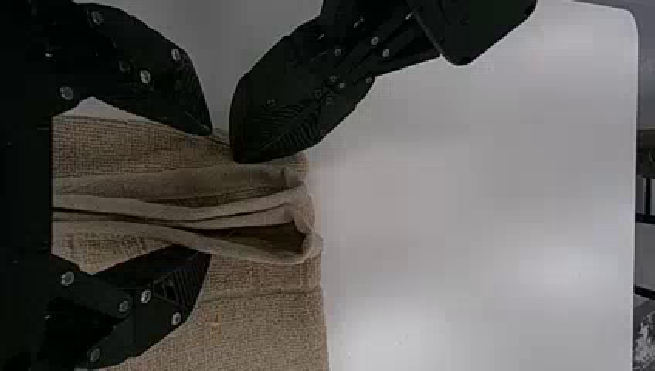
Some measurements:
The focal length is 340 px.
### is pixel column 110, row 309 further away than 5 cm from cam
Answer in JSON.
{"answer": true}

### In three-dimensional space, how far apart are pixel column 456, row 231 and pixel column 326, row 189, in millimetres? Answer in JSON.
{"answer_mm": 149}

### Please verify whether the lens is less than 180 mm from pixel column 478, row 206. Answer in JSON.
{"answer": false}

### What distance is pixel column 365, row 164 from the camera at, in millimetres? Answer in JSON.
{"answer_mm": 274}

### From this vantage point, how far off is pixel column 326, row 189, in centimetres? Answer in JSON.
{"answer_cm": 26.0}

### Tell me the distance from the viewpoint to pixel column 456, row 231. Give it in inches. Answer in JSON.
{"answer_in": 12.9}

